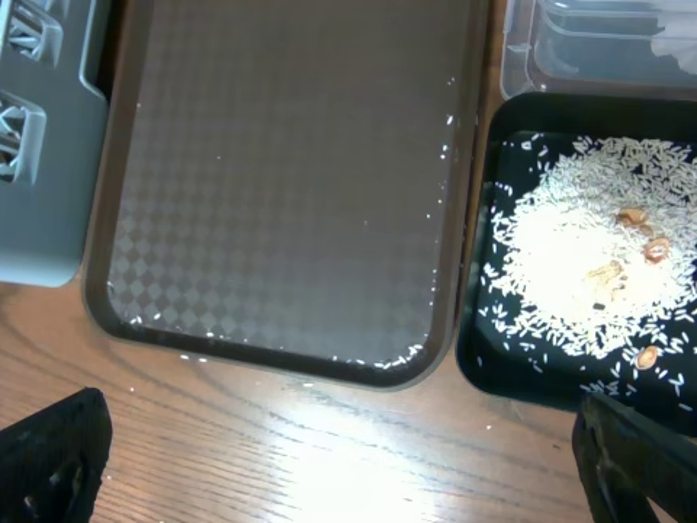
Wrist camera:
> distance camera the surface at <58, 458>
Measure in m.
0.077 m
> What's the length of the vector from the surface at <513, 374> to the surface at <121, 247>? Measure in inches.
12.7 in
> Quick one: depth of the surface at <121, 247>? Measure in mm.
393 mm
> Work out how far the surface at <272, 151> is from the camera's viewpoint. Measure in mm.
370 mm
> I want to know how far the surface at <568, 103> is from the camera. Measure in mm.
293 mm
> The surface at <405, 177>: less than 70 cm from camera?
yep
